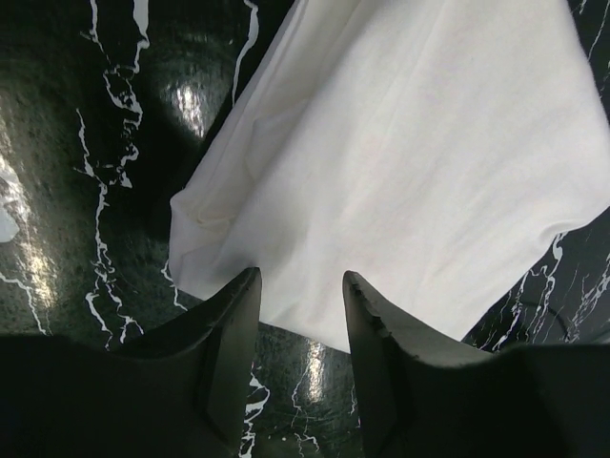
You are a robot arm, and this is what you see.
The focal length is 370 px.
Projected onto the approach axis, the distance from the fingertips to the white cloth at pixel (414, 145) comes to 8 cm.
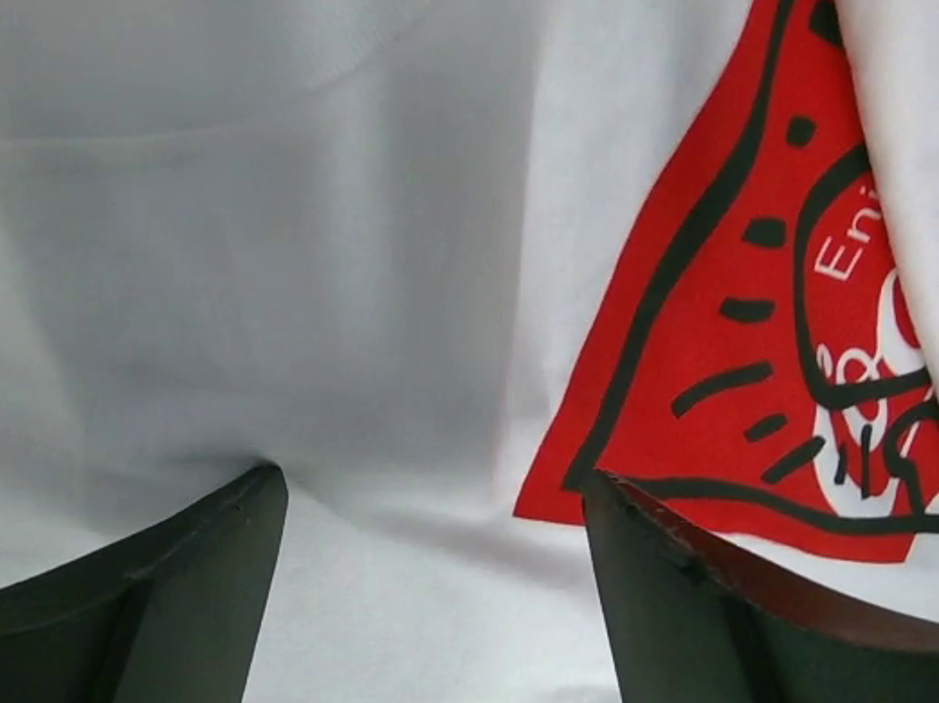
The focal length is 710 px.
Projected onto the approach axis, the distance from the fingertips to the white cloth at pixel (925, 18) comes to 7 cm.
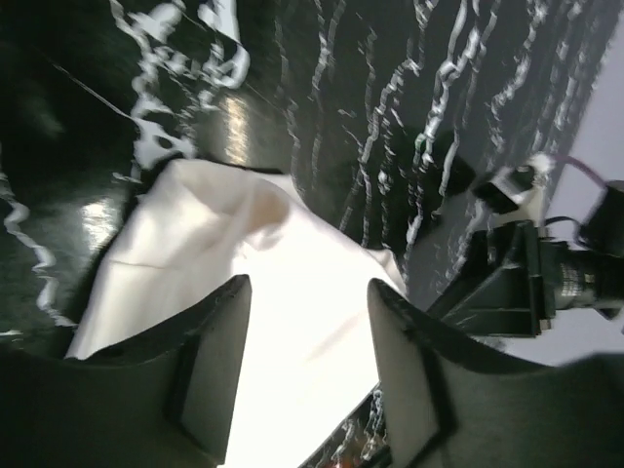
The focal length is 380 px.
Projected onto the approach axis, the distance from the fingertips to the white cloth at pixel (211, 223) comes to 5 cm.
